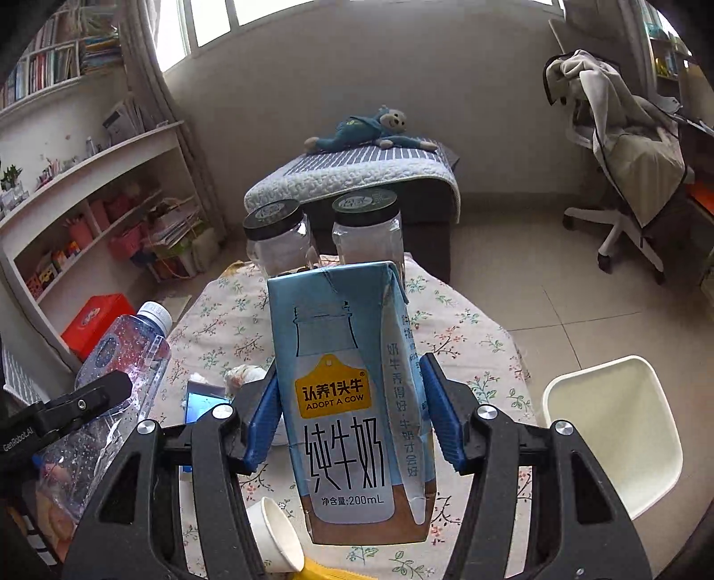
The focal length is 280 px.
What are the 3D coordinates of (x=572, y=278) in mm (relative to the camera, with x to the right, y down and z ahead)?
(741, -47, 736)

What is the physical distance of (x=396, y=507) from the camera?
83 millimetres

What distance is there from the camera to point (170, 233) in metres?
1.02

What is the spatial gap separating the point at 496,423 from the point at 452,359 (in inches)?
10.95

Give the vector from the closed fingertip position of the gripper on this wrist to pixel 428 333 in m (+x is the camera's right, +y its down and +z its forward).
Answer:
(0.098, 0.021, 0.244)

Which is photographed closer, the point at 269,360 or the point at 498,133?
the point at 269,360

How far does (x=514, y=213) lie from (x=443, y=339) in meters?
1.07

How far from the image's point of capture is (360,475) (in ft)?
0.29

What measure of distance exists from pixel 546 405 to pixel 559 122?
4.295 feet

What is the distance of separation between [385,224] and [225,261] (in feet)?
3.72

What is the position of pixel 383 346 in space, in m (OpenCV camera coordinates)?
(0.009, 0.019, 0.096)

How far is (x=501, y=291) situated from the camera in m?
0.77

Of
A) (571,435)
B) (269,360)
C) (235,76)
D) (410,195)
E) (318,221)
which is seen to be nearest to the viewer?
(571,435)

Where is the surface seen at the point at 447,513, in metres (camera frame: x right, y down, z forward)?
(0.086, 0.213, 0.189)

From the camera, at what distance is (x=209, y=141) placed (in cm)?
110.2

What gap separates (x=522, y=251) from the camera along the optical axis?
0.90m

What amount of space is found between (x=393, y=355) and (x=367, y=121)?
37.10 inches

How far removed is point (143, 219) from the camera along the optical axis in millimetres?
1020

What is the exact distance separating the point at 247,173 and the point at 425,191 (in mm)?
1015

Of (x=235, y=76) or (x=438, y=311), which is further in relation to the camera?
(x=235, y=76)

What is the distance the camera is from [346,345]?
9.7 centimetres

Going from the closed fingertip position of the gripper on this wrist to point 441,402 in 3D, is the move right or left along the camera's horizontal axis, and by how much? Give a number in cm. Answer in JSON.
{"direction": "right", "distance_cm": 2.7}

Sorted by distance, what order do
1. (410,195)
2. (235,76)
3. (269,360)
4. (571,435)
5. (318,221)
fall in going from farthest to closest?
(235,76) → (318,221) → (410,195) → (269,360) → (571,435)

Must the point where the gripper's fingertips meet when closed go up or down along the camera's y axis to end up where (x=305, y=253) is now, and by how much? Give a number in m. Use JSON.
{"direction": "up", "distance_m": 0.092}

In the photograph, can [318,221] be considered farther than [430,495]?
Yes

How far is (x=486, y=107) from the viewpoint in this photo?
89.1 centimetres

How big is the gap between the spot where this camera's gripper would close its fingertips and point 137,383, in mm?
147
